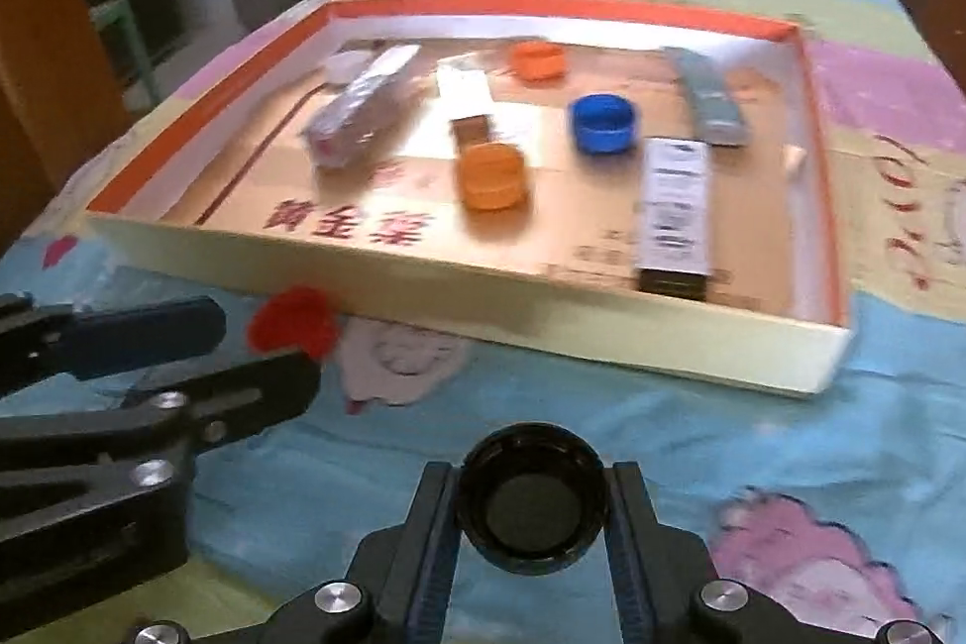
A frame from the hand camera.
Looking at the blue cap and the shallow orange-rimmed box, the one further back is the blue cap.
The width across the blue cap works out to 2.8cm.
